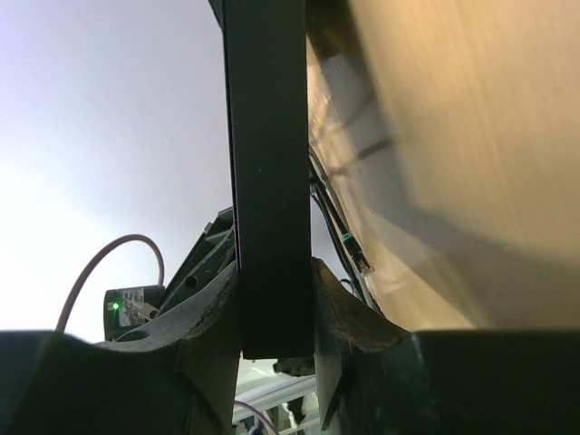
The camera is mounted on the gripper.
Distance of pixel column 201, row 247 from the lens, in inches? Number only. 11.3
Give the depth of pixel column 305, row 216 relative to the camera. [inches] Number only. 4.6
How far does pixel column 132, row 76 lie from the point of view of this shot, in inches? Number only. 28.0
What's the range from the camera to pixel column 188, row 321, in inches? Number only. 3.2
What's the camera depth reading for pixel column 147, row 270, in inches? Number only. 31.3
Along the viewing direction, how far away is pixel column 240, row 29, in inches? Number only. 4.3
